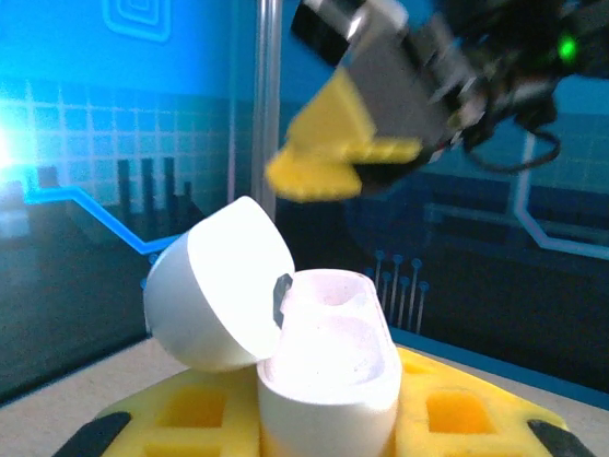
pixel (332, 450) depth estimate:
56 millimetres.
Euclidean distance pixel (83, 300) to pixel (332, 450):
675 millimetres.
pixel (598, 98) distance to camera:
572 millimetres.
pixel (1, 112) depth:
507 millimetres.
